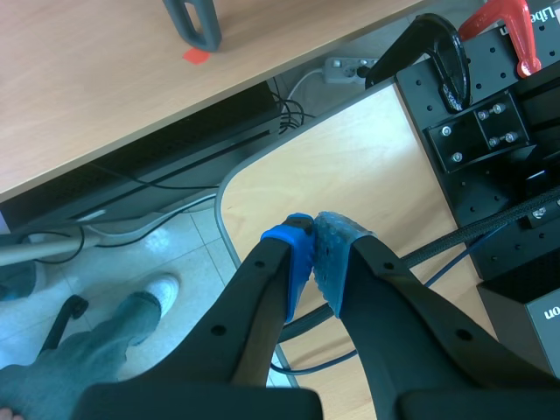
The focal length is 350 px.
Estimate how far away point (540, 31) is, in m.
0.38
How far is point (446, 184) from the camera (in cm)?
37.5
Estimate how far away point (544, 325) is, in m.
0.31
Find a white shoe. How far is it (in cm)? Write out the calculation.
Location: (162, 288)
Edges: (156, 276), (172, 303)
Span in the image = √((172 - 156)² + (303 - 276)²) = 31 px
Physical span ≈ 9.9 cm
Distance from the camera = focal length · physical span / span in the image = 350 · 9.9 / 31 = 111.8 cm
